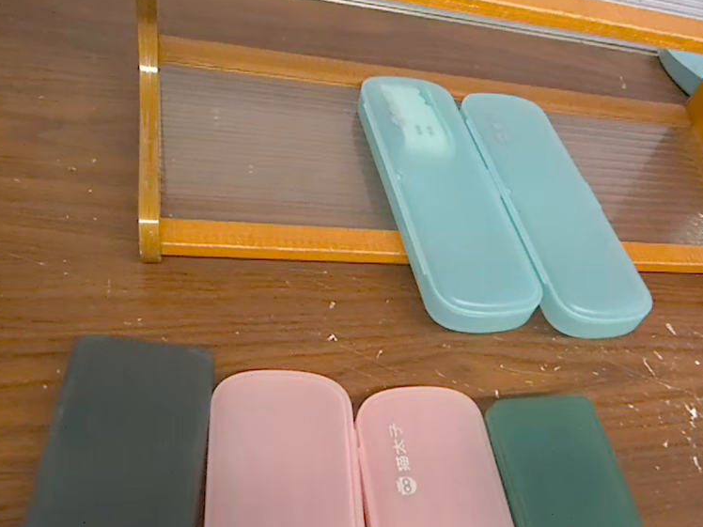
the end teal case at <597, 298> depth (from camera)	39.7 cm
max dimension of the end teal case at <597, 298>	20.4 cm
